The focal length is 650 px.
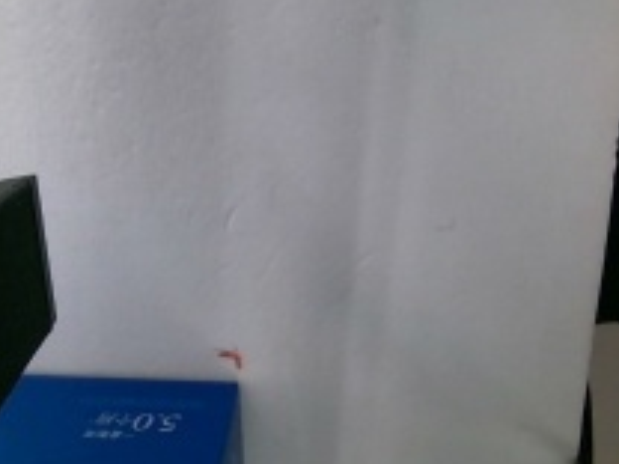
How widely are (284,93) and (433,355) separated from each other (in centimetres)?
12.2

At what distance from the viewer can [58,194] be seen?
24.8 centimetres

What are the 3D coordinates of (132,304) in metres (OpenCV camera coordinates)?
(-0.072, 0.029, 0.264)

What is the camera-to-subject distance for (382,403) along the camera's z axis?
277 millimetres

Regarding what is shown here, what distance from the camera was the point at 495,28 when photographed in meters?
0.222

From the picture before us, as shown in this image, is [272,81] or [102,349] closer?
[272,81]

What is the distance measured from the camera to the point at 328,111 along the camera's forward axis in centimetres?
23.4

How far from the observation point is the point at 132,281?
0.260 meters

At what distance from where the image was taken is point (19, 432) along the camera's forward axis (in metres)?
0.240

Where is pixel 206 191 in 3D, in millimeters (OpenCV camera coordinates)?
(-39, -16, 246)

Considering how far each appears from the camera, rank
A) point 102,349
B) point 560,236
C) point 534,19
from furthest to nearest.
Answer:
point 102,349, point 560,236, point 534,19

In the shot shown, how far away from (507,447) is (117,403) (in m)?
0.164

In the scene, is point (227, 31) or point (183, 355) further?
point (183, 355)

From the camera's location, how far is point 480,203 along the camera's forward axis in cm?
24.5

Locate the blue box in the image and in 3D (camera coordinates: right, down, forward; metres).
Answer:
(99,453), at (-0.074, 0.078, 0.231)

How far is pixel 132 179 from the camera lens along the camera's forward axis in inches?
9.65

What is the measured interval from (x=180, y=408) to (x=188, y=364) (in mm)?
22

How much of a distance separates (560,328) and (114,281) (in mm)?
180
